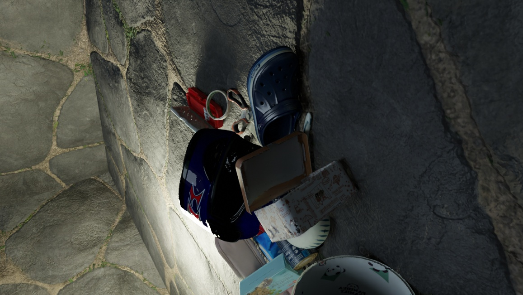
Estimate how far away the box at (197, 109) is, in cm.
130.6
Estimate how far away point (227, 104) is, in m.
1.193
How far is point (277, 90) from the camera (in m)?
0.839
